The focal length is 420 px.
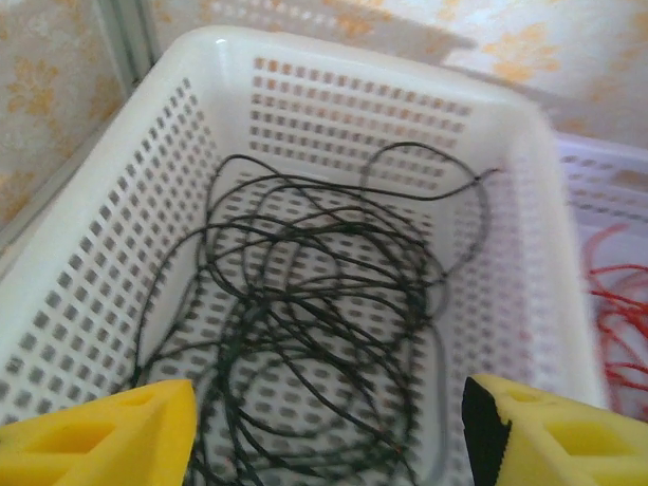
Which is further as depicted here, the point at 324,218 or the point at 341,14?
the point at 341,14

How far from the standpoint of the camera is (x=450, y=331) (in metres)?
0.285

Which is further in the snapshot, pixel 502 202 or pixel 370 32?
pixel 370 32

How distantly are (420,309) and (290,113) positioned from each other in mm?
179

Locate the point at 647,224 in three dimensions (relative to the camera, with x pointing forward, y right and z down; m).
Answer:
(0.364, 0.285, -0.016)

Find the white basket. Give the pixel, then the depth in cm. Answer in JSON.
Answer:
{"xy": [338, 70], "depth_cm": 30.1}

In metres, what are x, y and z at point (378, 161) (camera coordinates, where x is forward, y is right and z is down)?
(0.343, 0.045, -0.067)

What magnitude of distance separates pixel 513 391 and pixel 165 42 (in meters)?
0.471

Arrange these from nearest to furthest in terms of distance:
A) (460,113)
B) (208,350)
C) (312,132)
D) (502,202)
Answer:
(208,350), (502,202), (460,113), (312,132)

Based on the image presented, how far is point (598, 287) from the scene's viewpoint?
0.336 m

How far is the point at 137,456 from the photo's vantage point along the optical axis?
0.069 m

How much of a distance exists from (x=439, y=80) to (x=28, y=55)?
0.321m

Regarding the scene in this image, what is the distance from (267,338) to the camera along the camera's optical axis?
0.272m

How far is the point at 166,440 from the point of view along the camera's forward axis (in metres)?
0.080

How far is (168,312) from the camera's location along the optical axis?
26.8cm

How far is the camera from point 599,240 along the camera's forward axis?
362 millimetres

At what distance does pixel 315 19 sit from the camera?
0.367 m

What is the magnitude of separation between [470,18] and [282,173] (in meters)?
0.195
